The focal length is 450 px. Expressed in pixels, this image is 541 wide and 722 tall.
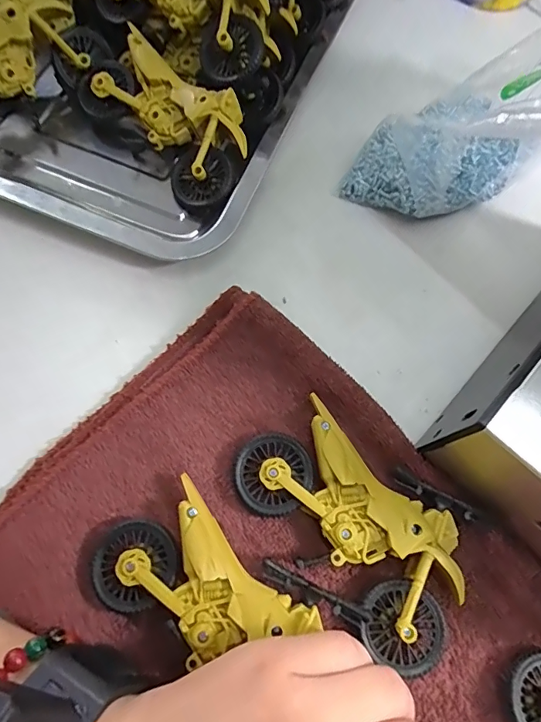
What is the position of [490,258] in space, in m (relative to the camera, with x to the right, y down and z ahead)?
(0.128, -0.060, 0.263)

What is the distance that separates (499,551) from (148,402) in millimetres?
180

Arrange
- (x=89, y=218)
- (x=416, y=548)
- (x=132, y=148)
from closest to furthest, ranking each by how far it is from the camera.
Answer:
(x=416, y=548)
(x=89, y=218)
(x=132, y=148)

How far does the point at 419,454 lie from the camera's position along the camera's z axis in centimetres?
21.5

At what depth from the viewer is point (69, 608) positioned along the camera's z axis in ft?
0.657

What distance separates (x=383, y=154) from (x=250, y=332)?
0.136 metres

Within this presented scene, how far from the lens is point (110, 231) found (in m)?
0.248

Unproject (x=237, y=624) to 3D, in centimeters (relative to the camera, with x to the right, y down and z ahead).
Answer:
(-1.4, 10.9, 18.6)

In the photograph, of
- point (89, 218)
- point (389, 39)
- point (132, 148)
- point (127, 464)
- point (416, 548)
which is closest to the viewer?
point (416, 548)

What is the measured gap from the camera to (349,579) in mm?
210

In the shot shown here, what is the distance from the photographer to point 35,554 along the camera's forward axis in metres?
0.205

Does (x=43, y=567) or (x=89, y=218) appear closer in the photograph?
(x=43, y=567)

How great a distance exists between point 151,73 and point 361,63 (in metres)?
0.143

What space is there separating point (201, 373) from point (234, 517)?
0.074 meters

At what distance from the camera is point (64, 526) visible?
20.9cm

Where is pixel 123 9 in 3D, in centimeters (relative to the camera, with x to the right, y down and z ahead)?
(-9.2, -22.0, 28.4)

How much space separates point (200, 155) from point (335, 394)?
157 millimetres

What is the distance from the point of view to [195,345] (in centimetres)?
23.7

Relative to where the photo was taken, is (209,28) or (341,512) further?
(209,28)

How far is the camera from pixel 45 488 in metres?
0.213

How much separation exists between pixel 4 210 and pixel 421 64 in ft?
0.975

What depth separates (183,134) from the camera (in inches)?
10.57

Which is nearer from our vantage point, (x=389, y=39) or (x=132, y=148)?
(x=132, y=148)
